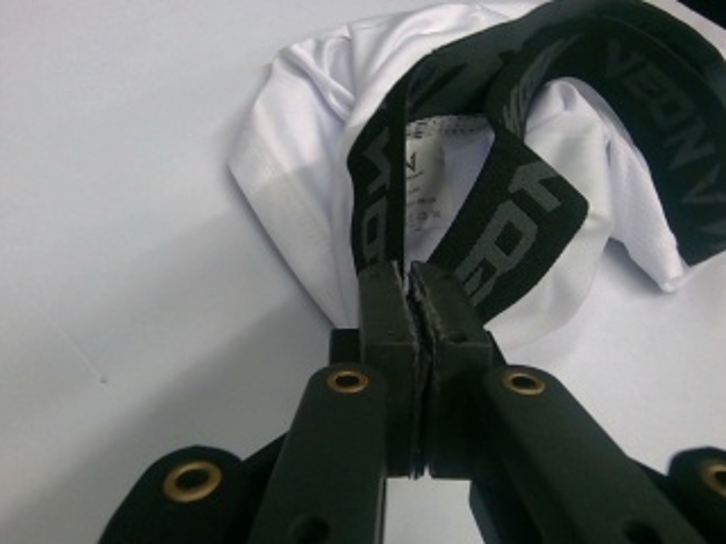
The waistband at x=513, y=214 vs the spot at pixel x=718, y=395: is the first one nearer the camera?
yes
